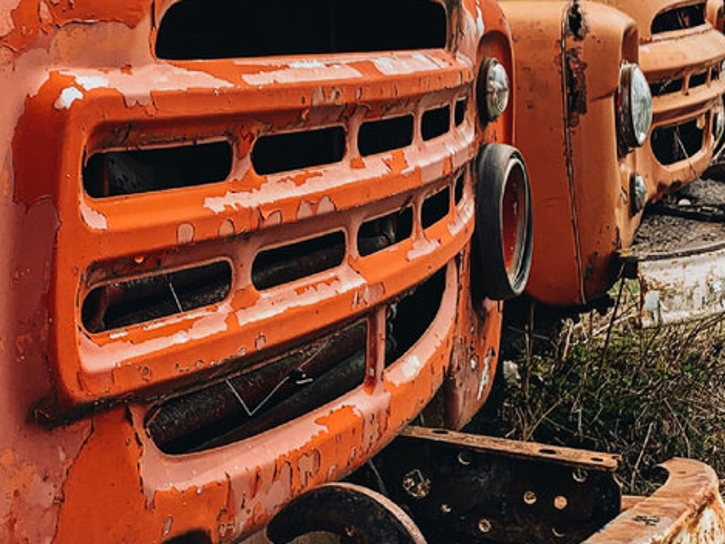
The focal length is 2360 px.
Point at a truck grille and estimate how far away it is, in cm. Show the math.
Pixel: (254, 227)
Edges: (57, 343), (469, 102)
Size in pixels = sqrt((469 - 57)^2 + (343 - 102)^2) = 477 px
Real size: about 38.9 cm
Distance = focal length * real size / size in pixels = 2360 * 38.9 / 477 = 192.5 cm
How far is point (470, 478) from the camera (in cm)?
253.1
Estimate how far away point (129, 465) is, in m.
1.784
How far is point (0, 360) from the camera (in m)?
1.662
